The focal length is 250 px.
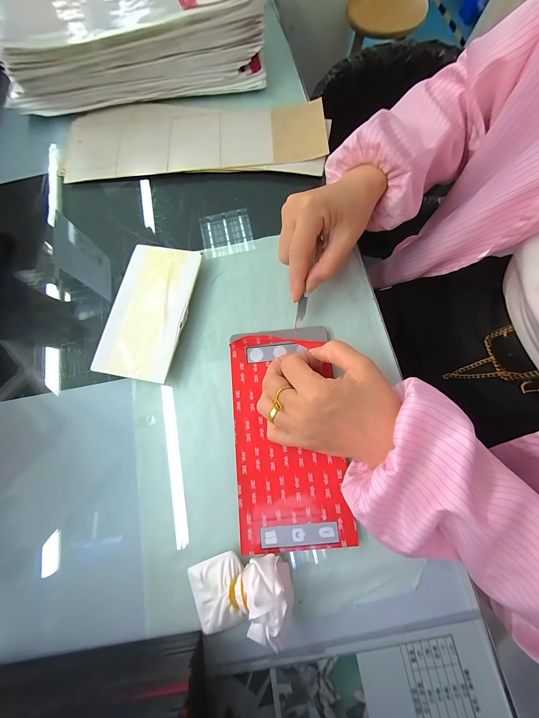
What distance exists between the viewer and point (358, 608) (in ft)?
0.66

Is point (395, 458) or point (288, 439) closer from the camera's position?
point (395, 458)

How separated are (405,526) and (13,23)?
0.65 metres

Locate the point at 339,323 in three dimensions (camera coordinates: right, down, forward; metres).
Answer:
(0.075, -0.039, 0.267)

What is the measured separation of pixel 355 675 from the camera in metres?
0.19

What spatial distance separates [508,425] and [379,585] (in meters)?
0.27

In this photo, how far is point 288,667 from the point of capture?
197 mm

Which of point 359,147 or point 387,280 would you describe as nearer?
point 359,147

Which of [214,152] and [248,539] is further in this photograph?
[214,152]

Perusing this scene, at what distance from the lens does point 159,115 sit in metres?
0.33

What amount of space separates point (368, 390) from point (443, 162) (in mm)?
281

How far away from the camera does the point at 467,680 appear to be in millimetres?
187

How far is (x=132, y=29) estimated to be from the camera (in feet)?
0.91

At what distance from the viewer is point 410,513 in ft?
0.57

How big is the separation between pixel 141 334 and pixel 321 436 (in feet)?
0.66

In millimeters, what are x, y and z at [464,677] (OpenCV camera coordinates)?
(149, 244, 188)

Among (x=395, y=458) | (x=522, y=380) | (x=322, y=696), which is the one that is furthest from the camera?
(x=522, y=380)

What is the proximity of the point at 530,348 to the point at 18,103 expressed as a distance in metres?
0.71

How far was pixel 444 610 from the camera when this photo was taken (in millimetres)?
201

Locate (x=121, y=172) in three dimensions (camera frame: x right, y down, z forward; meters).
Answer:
(-0.188, -0.237, 0.313)

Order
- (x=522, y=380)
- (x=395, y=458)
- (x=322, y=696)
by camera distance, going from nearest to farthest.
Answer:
(x=395, y=458) → (x=322, y=696) → (x=522, y=380)

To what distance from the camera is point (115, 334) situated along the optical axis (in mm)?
254

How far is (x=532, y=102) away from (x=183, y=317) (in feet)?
1.16
